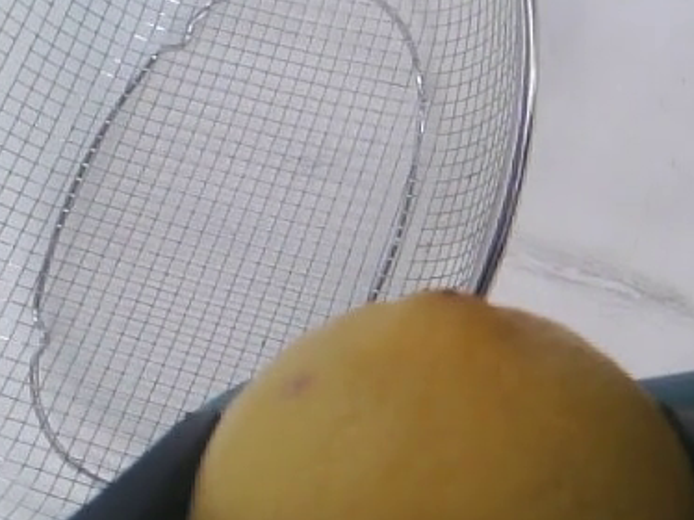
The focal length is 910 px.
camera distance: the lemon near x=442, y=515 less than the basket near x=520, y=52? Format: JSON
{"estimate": true}
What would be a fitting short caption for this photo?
Yellow object near a wire basket
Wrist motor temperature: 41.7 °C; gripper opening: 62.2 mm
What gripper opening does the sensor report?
The sensor reports a gripper opening of 62.2 mm.
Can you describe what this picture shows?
A rounded yellow object, possibly a fruit, is in the foreground in front of a silver wire mesh basket on a pale surface.
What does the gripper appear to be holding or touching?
A rounded yellow object
